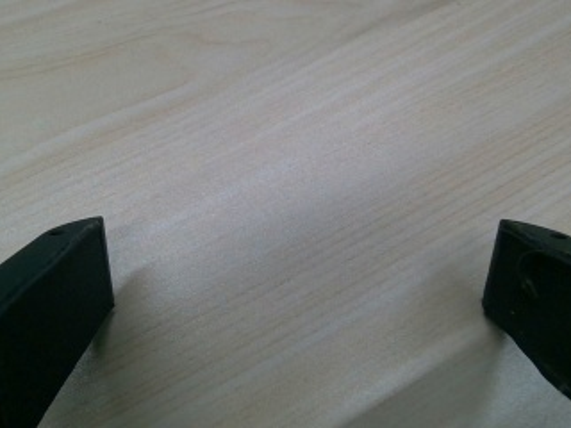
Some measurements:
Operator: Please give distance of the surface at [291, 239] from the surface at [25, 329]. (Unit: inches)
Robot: The distance from the surface at [291, 239] to the surface at [25, 329] is 2.7 inches.
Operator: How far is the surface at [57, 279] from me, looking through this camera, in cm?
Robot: The surface at [57, 279] lies at roughly 6.8 centimetres from the camera.
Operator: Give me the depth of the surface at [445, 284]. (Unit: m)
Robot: In camera coordinates, the surface at [445, 284] has a depth of 0.109 metres.
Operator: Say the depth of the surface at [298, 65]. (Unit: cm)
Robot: In camera coordinates, the surface at [298, 65] has a depth of 13.9 centimetres.
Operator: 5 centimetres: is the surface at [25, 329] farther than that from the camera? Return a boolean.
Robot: True
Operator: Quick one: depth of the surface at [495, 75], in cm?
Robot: The range from the camera to the surface at [495, 75] is 14.1 centimetres.
